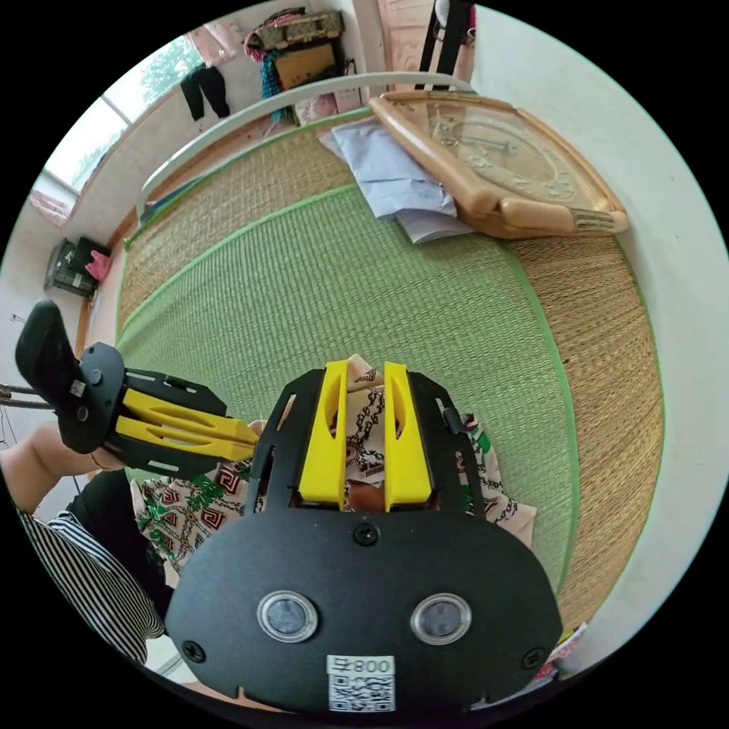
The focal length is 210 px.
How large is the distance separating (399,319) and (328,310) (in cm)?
5.8

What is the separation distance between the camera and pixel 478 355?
154mm

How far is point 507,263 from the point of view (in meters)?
0.157

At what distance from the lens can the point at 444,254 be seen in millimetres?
165

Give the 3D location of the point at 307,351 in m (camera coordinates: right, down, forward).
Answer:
(-0.049, -0.016, 0.170)

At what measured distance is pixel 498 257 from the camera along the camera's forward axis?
0.520 feet

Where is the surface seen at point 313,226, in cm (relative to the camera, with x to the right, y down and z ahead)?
(-5.4, -14.3, 18.1)

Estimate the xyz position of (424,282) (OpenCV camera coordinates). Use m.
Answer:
(0.047, -0.072, 0.164)

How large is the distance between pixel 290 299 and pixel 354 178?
0.162 meters

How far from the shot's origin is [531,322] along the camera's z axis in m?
0.150

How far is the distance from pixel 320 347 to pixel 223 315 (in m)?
0.114

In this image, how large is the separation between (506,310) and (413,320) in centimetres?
8.2

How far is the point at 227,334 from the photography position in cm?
18.1

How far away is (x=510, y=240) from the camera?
160mm

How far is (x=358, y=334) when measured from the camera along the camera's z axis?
16.6cm

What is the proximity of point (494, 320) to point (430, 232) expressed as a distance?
3.83 inches

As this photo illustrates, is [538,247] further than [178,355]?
No

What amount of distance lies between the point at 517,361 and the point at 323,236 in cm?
20.5

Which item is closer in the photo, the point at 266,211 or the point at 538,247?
the point at 538,247

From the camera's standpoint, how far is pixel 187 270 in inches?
7.84
